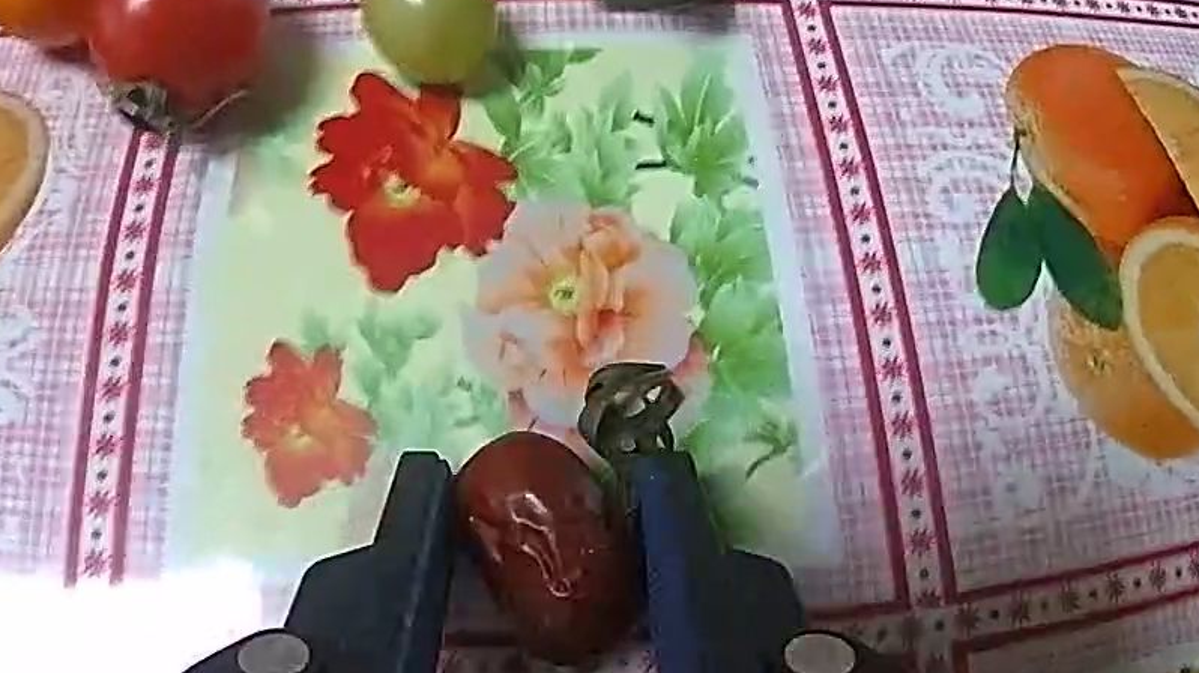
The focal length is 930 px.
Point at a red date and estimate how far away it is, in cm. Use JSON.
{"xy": [546, 546], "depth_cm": 11.1}
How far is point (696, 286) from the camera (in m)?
0.144
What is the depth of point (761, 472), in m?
0.130
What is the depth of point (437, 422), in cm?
13.3
